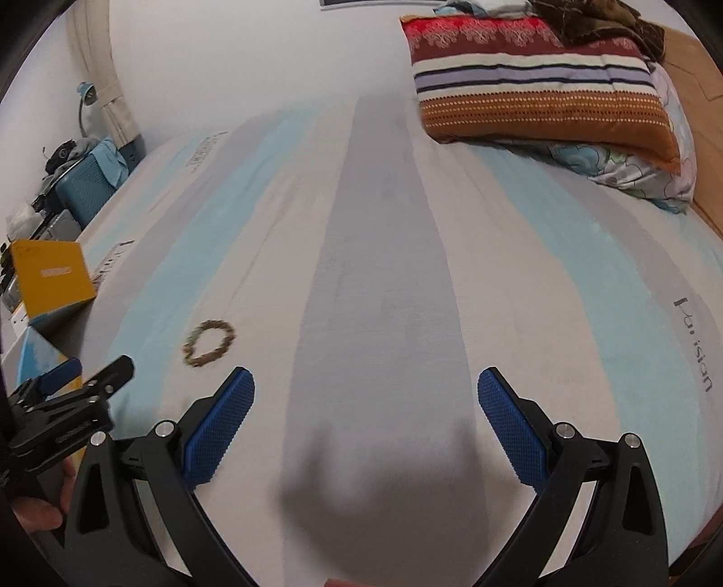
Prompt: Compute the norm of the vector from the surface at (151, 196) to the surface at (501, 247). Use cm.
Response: Around 89.7 cm.

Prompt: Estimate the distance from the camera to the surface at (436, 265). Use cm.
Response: Around 29.9 cm.

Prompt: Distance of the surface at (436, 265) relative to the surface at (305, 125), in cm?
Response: Around 68.1 cm.

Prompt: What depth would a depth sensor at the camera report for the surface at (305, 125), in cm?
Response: Around 70.9 cm.

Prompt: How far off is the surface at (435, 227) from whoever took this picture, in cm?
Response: Around 34.7 cm.

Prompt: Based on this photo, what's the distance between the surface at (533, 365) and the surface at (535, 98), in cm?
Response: Around 54.4 cm.

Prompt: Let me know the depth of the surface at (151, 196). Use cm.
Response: Around 60.7 cm.

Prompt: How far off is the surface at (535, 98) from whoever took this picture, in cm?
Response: Around 39.3 cm.

